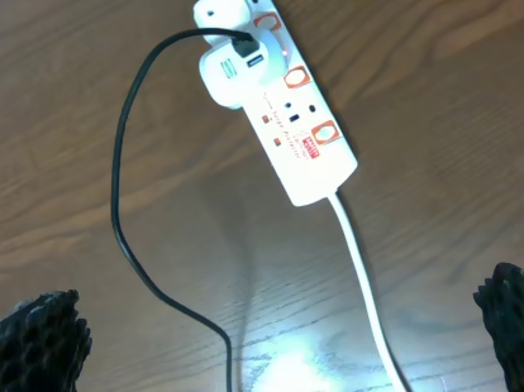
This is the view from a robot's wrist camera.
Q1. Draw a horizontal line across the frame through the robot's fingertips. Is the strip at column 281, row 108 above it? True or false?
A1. true

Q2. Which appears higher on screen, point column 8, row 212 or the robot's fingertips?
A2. point column 8, row 212

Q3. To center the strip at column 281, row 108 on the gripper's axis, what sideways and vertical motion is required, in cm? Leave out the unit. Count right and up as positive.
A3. [1.3, -3.2]

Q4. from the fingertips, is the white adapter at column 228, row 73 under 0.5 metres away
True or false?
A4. true

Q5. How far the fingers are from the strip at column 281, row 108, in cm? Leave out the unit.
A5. 26.8

